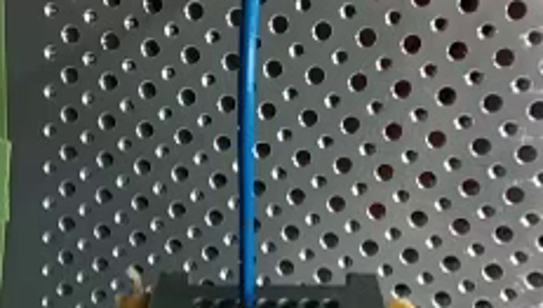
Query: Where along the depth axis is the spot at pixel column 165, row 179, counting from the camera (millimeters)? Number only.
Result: 360
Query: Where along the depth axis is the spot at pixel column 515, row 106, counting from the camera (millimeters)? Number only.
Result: 322
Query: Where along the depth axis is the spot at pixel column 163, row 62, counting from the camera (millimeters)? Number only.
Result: 343
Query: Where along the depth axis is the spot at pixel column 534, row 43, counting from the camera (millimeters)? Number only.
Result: 315
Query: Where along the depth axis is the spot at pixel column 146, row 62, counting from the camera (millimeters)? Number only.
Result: 345
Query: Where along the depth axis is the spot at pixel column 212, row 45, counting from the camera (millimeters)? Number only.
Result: 337
